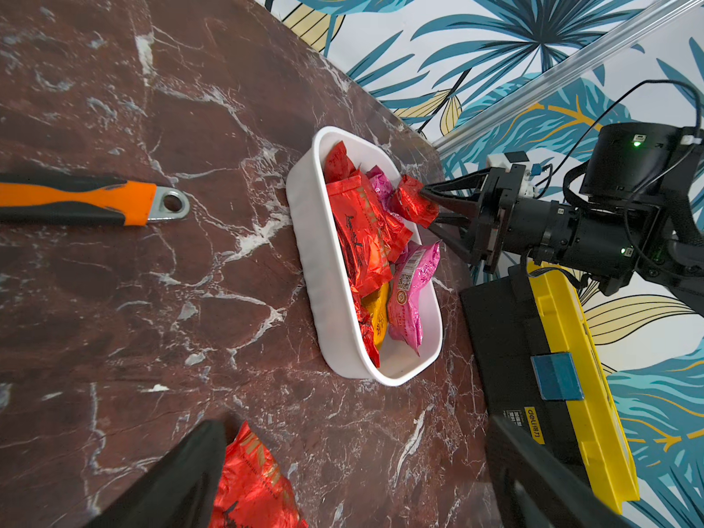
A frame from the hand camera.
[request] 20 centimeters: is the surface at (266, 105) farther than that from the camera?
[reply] yep
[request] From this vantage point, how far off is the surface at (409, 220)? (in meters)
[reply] 0.354
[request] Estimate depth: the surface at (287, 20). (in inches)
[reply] 17.1
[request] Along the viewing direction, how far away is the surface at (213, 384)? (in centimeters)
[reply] 21.3
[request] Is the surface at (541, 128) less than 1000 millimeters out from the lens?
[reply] yep
